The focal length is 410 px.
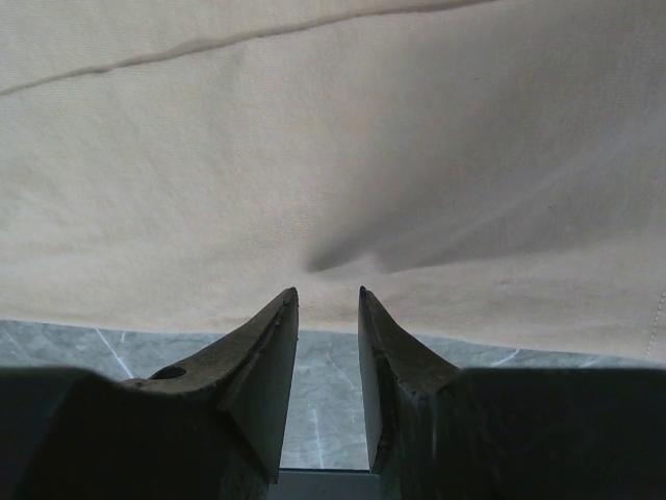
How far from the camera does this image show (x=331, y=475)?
0.316m

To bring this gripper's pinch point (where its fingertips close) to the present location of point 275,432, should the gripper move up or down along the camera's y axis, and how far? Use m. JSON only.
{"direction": "down", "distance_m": 0.028}

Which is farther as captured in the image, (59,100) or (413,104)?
(59,100)

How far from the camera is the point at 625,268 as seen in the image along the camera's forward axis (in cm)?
14.0

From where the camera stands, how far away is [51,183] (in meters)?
0.166

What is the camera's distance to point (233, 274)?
0.596ft

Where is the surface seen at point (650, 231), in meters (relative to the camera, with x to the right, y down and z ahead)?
(0.099, -0.005, 0.130)

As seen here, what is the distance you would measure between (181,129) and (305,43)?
54 millimetres

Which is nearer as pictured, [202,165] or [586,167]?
[586,167]

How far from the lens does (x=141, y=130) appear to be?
141 mm

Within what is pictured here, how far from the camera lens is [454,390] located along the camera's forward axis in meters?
0.034

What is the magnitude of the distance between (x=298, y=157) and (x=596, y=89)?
0.288 feet

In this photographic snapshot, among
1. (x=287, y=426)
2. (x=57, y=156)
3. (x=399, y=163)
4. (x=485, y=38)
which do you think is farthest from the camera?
(x=287, y=426)

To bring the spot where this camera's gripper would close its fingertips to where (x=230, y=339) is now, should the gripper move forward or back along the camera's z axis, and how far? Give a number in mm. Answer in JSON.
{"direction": "back", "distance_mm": 53}

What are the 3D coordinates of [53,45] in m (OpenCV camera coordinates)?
(-0.090, -0.063, 0.127)

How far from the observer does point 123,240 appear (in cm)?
18.1

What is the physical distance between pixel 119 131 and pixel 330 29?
0.278ft

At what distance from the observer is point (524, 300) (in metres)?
0.159

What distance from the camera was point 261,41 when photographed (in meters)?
0.114

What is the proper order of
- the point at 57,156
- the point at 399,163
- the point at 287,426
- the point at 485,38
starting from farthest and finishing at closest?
the point at 287,426, the point at 57,156, the point at 399,163, the point at 485,38

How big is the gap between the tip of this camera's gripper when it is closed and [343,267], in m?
0.021

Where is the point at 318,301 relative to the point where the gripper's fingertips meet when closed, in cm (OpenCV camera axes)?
(-0.5, 0.5, 3.4)

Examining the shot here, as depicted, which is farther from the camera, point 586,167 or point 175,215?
point 175,215

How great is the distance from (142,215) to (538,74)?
151mm

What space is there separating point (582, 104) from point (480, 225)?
47mm

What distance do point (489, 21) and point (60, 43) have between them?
5.01 inches

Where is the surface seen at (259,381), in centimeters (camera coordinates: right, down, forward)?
(-1.7, 2.7, 8.3)
